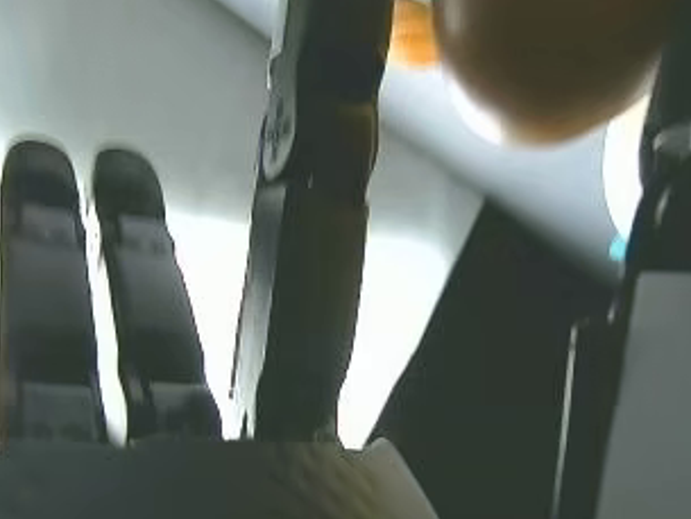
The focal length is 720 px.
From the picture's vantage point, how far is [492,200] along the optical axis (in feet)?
1.766

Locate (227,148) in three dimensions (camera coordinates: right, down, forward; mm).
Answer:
(-64, -58, 401)

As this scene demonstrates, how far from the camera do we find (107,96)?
355mm

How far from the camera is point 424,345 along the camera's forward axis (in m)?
0.542

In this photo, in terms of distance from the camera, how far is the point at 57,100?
13.38 inches

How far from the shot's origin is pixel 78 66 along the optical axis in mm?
343

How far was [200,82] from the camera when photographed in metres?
0.382

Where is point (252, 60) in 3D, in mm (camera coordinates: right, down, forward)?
(-49, -103, 397)

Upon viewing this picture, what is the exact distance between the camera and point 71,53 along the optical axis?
0.339 metres

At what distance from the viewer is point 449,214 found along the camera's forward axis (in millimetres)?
521

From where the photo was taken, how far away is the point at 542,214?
1.660ft

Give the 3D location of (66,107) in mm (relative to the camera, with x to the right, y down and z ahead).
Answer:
(-130, -70, 344)
